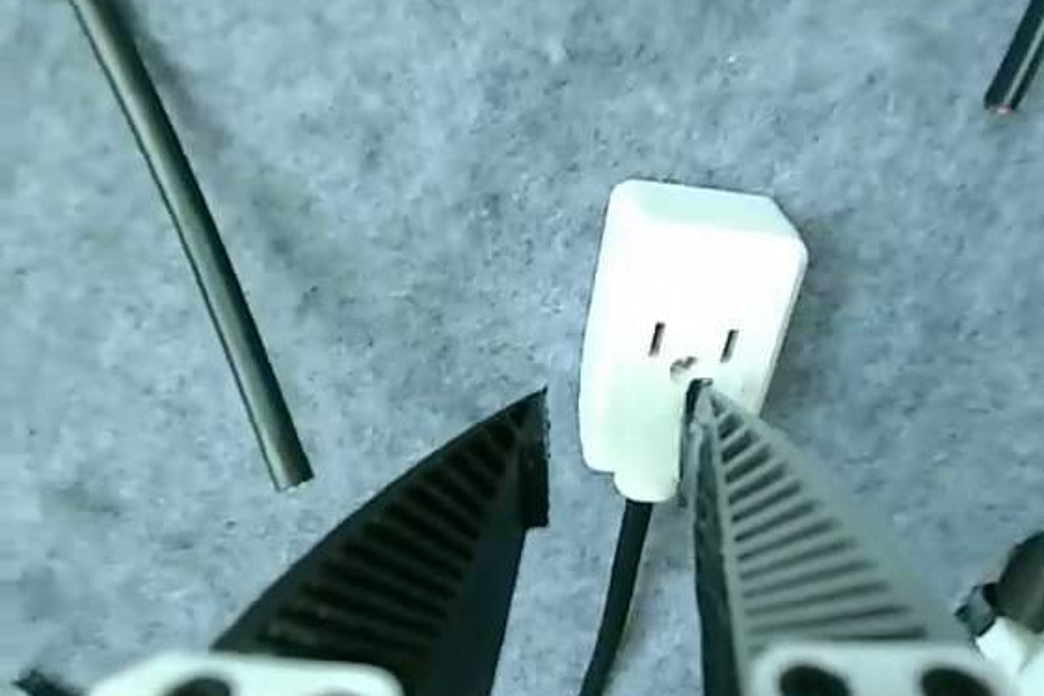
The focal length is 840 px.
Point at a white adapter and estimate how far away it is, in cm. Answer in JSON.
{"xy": [700, 270], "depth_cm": 12.5}
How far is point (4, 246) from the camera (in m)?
0.138
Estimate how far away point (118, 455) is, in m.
0.159
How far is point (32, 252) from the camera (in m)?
0.139
